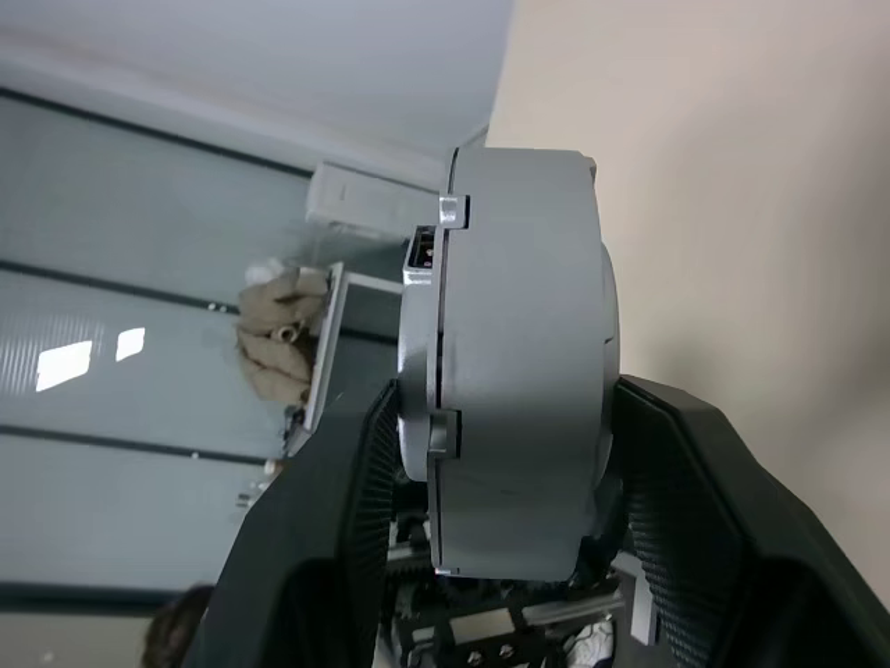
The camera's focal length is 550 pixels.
Input: What is the length of the round grey motor at <508, 333> at its widest or tallest, whichever is longer, in cm?
Output: Around 8.3 cm.
Input: How wide must the gripper open to fit around the round grey motor at <508, 333>, in cm?
Output: Around 3.6 cm.
